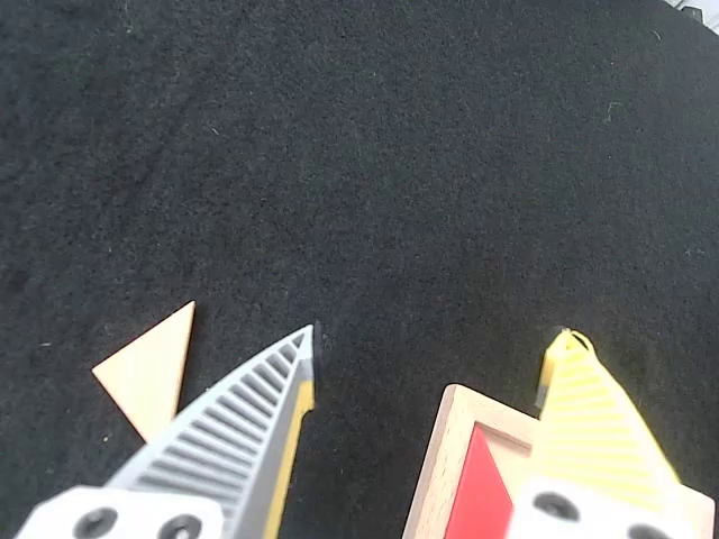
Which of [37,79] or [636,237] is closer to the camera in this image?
[37,79]

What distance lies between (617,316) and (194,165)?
185 mm

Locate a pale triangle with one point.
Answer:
[148, 370]

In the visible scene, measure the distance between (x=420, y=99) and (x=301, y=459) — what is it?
155 mm

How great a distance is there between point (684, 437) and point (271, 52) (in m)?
0.234

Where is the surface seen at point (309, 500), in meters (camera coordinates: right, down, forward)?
(-0.012, 0.075, 0.162)

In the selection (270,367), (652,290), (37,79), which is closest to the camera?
(270,367)

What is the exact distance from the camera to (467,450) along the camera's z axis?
0.581 ft

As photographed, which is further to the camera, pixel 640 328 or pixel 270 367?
pixel 640 328

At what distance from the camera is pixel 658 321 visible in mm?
228

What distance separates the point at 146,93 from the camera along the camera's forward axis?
0.186 metres

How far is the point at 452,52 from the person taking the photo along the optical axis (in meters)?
0.239

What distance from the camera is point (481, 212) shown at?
0.217 meters

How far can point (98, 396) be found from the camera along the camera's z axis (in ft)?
0.501

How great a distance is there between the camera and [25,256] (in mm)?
158

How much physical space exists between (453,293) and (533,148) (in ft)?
0.283

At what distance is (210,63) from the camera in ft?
0.650

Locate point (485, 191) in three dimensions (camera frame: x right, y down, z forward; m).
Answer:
(0.060, -0.031, 0.221)
